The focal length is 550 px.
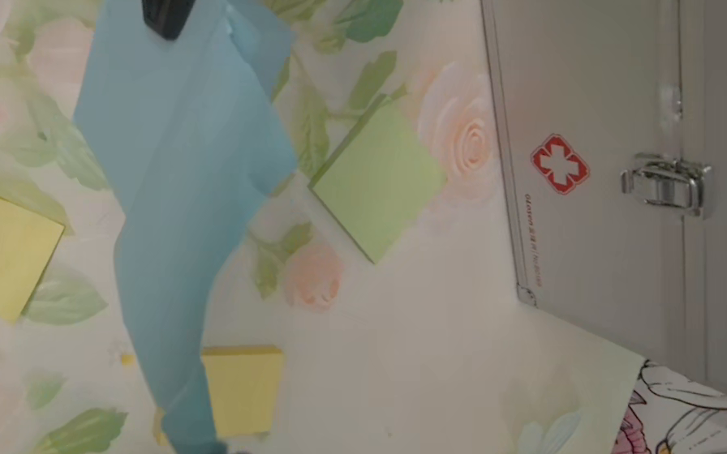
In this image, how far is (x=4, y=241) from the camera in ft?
0.799

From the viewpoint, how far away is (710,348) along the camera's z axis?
39.7 cm

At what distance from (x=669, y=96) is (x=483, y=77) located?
0.378ft

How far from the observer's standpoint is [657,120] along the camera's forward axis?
1.161 ft

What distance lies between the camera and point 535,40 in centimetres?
38.6

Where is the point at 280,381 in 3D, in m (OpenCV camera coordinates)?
(-0.059, 0.096, 0.376)

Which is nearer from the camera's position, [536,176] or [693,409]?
[536,176]

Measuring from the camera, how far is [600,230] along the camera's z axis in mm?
419

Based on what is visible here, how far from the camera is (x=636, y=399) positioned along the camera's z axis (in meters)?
0.655

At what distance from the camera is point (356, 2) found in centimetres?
33.6

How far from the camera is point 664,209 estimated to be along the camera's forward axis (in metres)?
0.375

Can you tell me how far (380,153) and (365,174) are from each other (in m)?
0.017

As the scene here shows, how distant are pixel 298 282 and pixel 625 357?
0.402m

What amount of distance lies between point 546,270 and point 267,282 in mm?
233

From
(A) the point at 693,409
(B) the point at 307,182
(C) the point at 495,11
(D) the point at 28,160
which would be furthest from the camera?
(A) the point at 693,409

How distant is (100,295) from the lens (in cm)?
28.3

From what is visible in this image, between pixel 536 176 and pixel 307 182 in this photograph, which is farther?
pixel 536 176

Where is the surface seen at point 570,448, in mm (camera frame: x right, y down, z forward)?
(186, 194, 615)

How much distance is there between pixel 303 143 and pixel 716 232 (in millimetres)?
230

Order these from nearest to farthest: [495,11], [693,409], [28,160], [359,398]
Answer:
[28,160] < [495,11] < [359,398] < [693,409]

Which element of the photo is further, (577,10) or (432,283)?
(432,283)

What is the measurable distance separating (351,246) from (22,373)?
21.6cm

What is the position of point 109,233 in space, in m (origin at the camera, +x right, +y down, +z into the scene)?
(-0.138, 0.005, 0.278)
